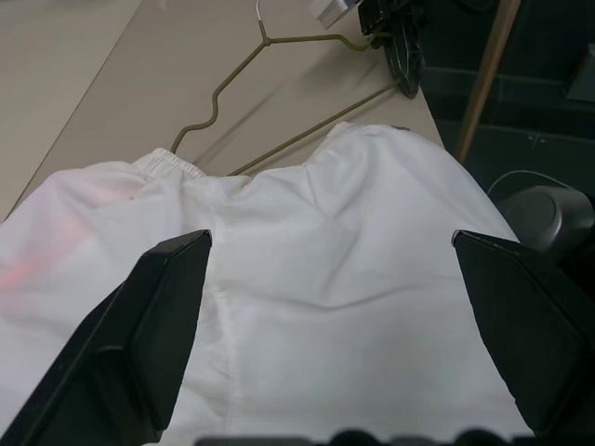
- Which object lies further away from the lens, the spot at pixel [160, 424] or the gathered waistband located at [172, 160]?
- The gathered waistband located at [172, 160]
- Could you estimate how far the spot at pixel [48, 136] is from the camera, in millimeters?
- Around 380 mm
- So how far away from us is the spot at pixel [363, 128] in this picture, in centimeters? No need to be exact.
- Around 31 cm
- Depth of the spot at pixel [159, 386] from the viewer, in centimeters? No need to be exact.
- Around 7 cm
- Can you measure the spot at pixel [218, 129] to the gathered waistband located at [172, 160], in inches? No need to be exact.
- Around 3 in
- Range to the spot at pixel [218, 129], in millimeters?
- Around 355 mm
